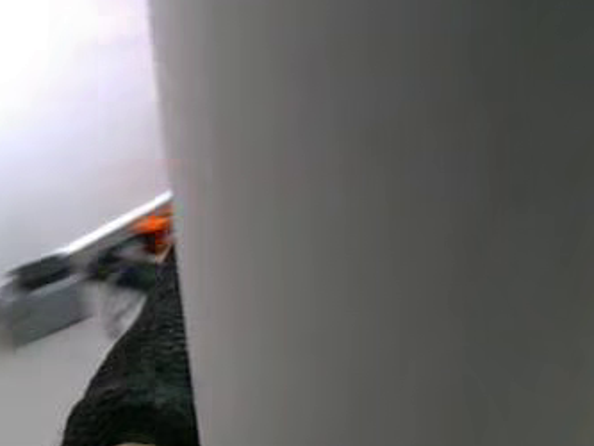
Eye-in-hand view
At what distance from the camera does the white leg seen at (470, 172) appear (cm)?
about 4.6 cm

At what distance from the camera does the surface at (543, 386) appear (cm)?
about 5.0 cm

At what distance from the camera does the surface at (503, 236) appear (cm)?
about 4.7 cm

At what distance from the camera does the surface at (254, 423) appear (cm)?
about 5.8 cm

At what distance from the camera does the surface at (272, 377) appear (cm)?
about 5.5 cm

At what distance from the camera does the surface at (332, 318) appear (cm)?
about 5.1 cm

